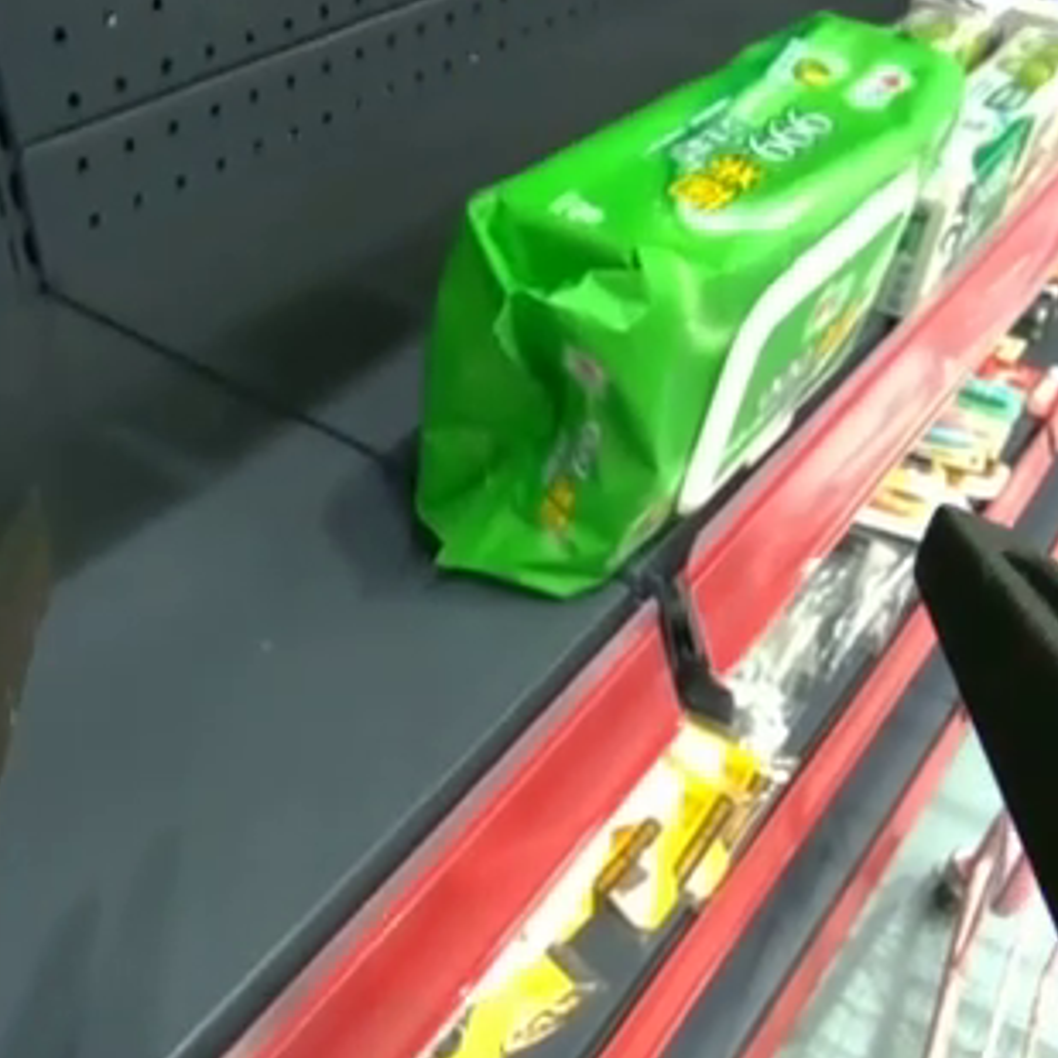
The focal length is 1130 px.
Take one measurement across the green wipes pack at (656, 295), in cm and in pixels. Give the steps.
True size ≈ 21.0 cm
Edge pixels: (419, 485), (952, 59)
Size in pixels = √((952 - 419)² + (485 - 59)²) = 682 px
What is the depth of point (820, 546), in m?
0.388
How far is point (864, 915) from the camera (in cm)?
120.9
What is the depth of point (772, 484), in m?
0.363
